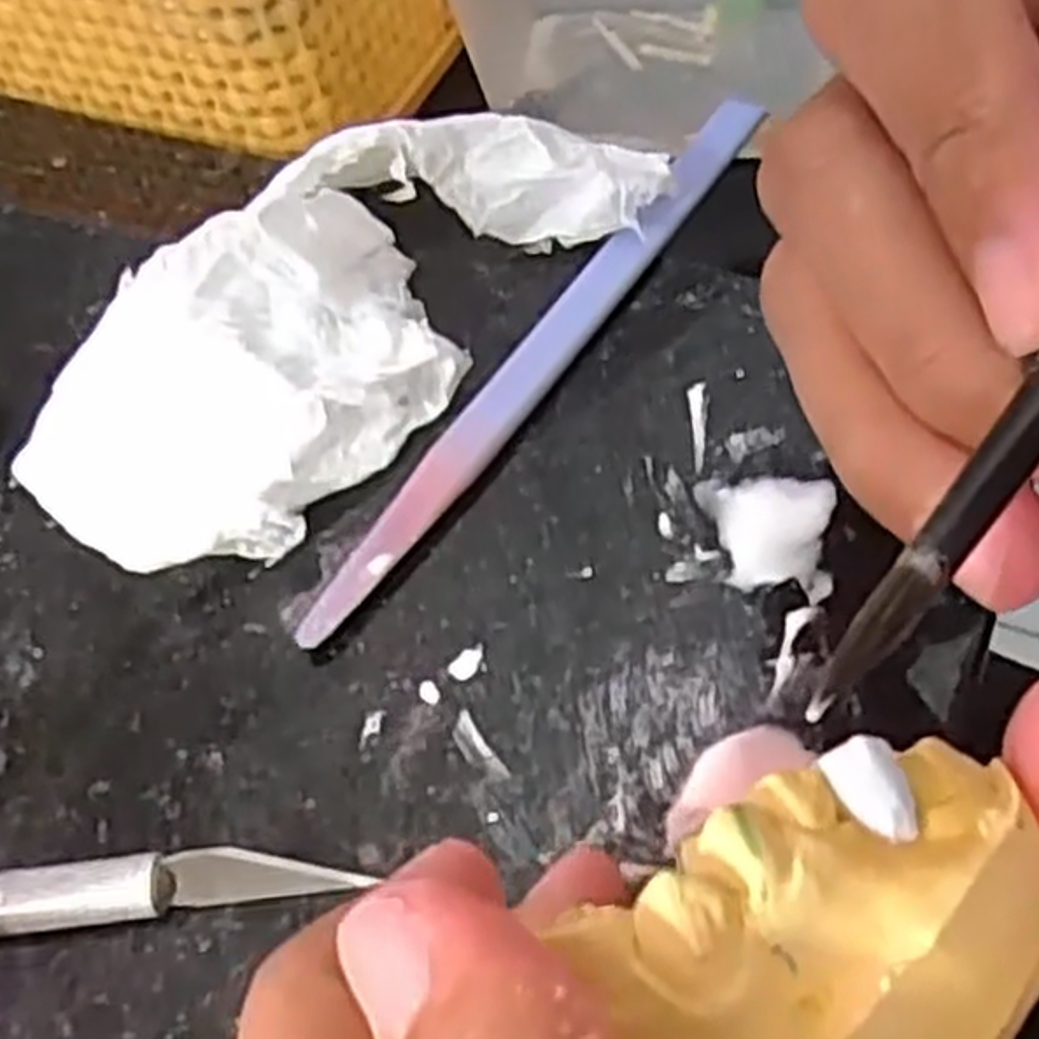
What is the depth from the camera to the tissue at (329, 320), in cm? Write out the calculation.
Opposite edges: (78, 539), (536, 118)
Actual size parallel to the image plane ≈ 10.5 cm
Size in pixels = sqrt((536 - 78)^2 + (539 - 118)^2) = 622 px
Focal length ≈ 1230 px
Depth = focal length * actual size / size in pixels = 1230 * 10.5 / 622 = 20.8 cm
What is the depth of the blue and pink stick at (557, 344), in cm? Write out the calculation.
Opposite edges: (759, 105), (298, 647)
Actual size parallel to the image plane ≈ 12.4 cm
Size in pixels = sqrt((759 - 298)^2 + (647 - 105)^2) = 712 px
Depth = focal length * actual size / size in pixels = 1230 * 12.4 / 712 = 21.4 cm
